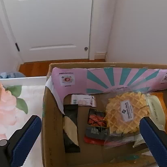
Distance from camera: which is greater, the point at (28, 160) or the point at (30, 8)?
Answer: The point at (30, 8)
Need to know the nearer one: the waffle bag at pixel (125, 113) or the point at (94, 106).
Answer: The waffle bag at pixel (125, 113)
distance from the waffle bag at pixel (125, 113) to the point at (28, 160)?
Answer: Approximately 8.5 inches
Identify the one closer to the camera: the point at (133, 34) or the black packet at pixel (72, 130).
Answer: The black packet at pixel (72, 130)
